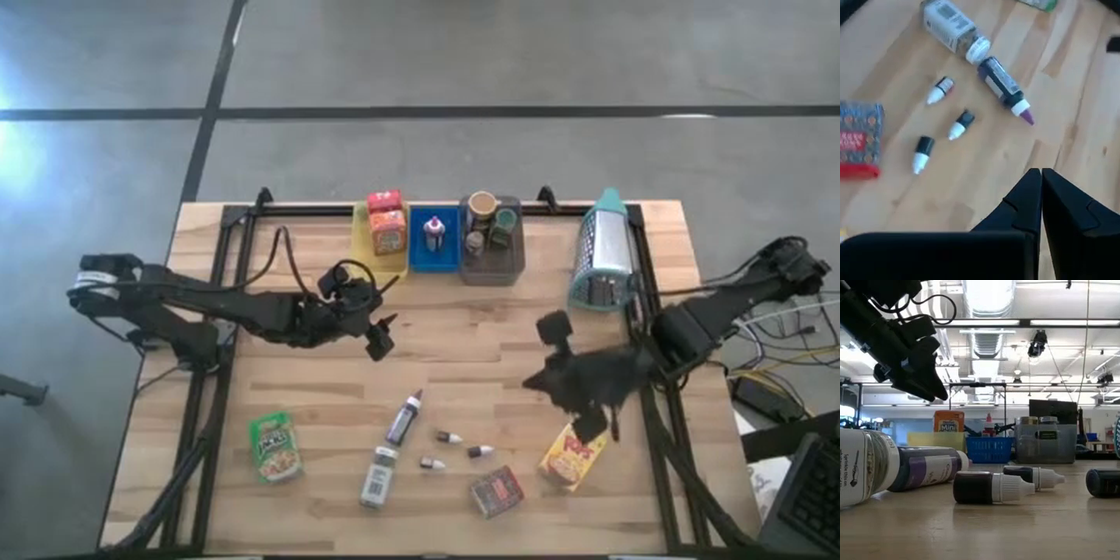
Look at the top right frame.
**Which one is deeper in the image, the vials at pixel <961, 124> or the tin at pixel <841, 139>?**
The vials

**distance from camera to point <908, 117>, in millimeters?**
Approximately 361 millimeters

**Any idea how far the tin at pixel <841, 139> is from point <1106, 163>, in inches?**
Approximately 15.1 inches

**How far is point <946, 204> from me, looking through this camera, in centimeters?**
Approximately 33.4 centimeters

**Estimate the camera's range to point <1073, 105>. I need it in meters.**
Approximately 0.436 meters

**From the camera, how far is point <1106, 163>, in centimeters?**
Approximately 41.1 centimeters

